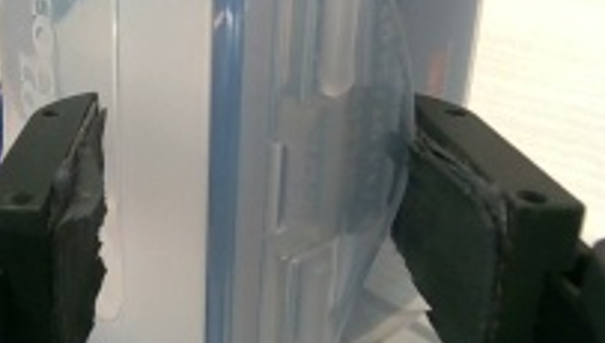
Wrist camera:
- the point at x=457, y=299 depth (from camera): 92 mm.
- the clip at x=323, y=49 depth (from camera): 89 mm.
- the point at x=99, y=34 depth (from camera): 112 mm.
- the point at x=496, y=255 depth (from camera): 83 mm.
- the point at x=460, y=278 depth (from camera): 91 mm.
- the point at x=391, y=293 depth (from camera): 139 mm.
